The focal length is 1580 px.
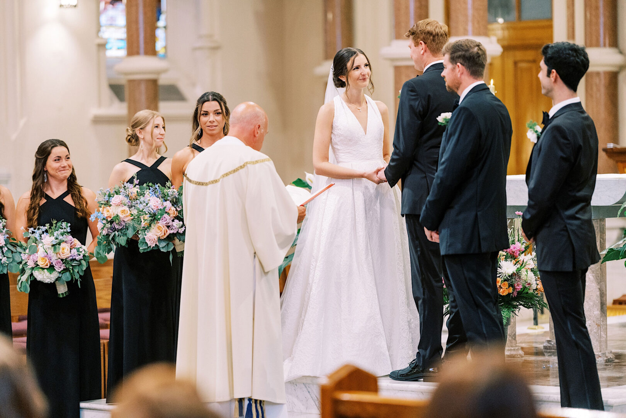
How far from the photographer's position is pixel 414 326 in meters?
10.0

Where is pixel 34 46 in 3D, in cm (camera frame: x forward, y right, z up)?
(1973, -347, 203)

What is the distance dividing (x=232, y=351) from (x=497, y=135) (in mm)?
1786

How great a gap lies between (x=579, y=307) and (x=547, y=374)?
2.15 metres

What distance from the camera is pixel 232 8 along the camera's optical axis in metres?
21.7

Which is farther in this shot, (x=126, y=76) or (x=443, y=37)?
(x=126, y=76)

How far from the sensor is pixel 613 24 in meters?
17.8

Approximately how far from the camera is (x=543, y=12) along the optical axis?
20453mm

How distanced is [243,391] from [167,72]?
44.0 feet

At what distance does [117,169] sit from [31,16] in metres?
9.45

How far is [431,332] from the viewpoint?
8.90 m

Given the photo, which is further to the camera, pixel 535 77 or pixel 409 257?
pixel 535 77

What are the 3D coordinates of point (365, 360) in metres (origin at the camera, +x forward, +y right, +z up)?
(9.52, 0.32, -0.91)

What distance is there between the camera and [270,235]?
8.18 meters

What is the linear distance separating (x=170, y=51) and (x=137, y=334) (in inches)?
488

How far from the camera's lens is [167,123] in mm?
21062

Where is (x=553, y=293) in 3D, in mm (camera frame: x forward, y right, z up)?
(7441, 1129, -397)

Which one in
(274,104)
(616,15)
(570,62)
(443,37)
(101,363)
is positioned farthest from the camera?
(274,104)

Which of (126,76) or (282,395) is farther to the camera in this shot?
(126,76)

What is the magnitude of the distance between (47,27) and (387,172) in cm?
1162

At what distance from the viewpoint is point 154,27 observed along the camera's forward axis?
19.4m

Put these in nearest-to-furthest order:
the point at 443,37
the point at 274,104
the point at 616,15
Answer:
1. the point at 443,37
2. the point at 616,15
3. the point at 274,104

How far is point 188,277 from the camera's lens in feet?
27.5
